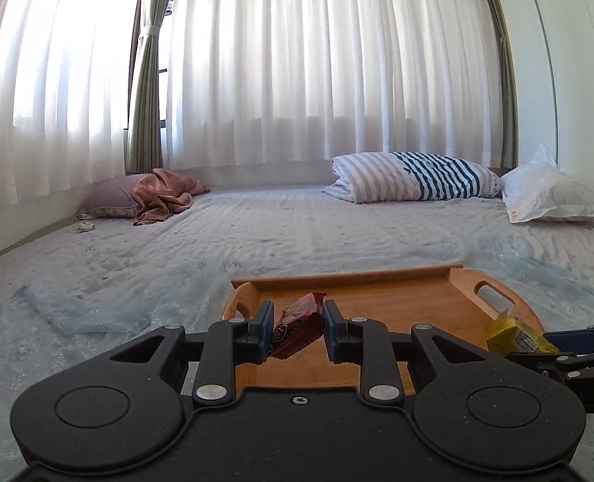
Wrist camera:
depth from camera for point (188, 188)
roughly 138.6 cm
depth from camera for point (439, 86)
roughly 148.2 cm
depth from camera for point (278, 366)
roughly 26.8 cm
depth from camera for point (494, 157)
roughly 158.2 cm
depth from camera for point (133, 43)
roughly 138.2 cm
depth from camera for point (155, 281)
roughly 38.8 cm
